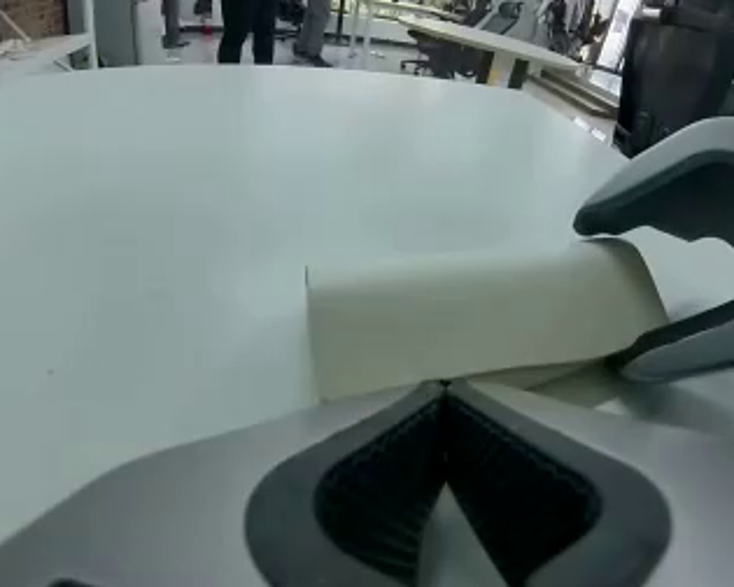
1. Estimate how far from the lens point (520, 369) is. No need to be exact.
0.13 m
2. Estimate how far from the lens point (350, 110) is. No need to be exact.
0.33 m
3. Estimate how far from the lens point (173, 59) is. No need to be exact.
3.04 m
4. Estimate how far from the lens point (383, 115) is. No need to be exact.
0.33 m
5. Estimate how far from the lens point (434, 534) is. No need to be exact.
0.11 m
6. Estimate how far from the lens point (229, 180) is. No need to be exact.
0.23 m
